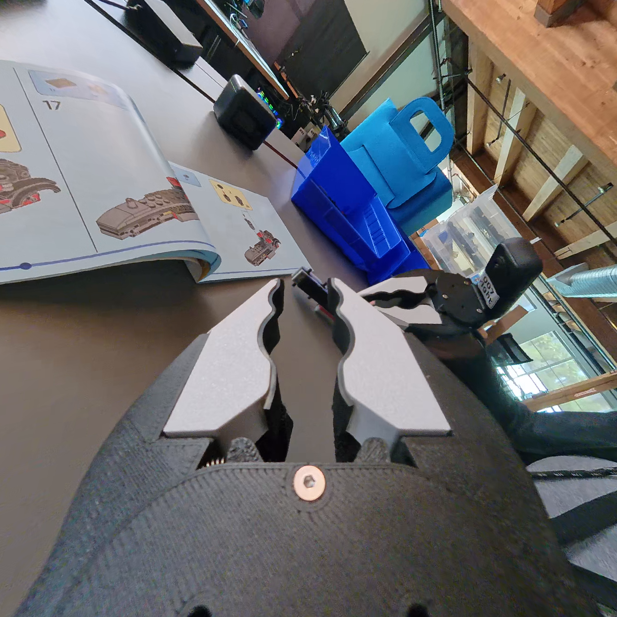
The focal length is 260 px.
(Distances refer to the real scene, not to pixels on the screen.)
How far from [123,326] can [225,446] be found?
10.2cm

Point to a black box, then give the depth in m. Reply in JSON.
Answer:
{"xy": [245, 113], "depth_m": 0.377}

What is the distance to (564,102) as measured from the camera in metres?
2.861

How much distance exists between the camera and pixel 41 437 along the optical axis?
9.1 centimetres

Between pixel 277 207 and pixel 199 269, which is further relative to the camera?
pixel 277 207

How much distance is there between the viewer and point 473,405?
69mm

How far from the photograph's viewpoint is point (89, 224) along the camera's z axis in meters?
0.123

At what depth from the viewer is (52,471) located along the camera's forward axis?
89mm

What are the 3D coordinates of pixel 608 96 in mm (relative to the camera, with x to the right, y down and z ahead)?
(3113, -2194, 2684)

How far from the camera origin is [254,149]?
428mm

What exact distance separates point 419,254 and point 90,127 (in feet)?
2.496

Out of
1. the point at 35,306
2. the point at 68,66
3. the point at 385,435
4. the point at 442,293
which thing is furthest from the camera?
the point at 442,293

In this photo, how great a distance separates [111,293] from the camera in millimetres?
135

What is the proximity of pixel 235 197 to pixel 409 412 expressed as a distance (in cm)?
29.7

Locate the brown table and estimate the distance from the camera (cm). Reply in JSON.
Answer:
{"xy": [83, 350], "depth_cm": 11.3}

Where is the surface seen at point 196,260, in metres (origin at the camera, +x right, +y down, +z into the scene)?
(-0.069, -0.030, 0.159)

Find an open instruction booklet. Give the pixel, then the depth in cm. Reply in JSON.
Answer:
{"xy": [100, 187], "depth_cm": 13.2}

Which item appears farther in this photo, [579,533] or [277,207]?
[277,207]

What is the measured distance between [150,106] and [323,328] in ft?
0.945

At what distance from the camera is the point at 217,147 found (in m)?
0.331
